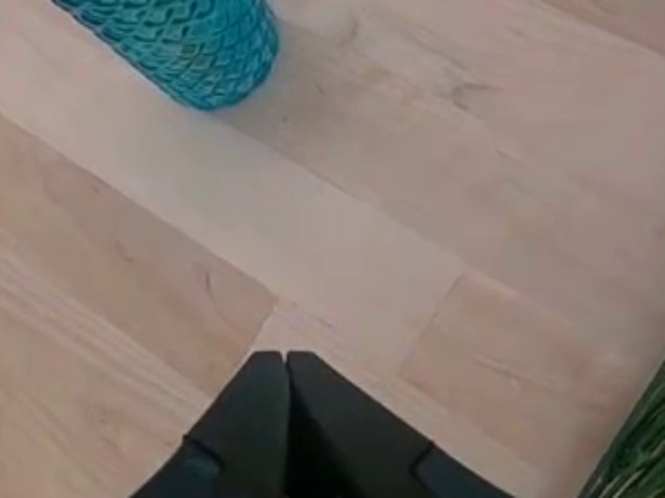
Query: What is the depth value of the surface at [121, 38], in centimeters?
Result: Looks like 21.3 centimeters.
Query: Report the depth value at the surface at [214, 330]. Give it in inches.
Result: Looks like 11.0 inches.
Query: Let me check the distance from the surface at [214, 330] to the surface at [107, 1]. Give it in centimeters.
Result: About 13.5 centimeters, straight-line.
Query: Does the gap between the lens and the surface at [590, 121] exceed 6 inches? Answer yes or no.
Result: yes
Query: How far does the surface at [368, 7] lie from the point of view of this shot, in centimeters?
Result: It's 28.3 centimeters away.
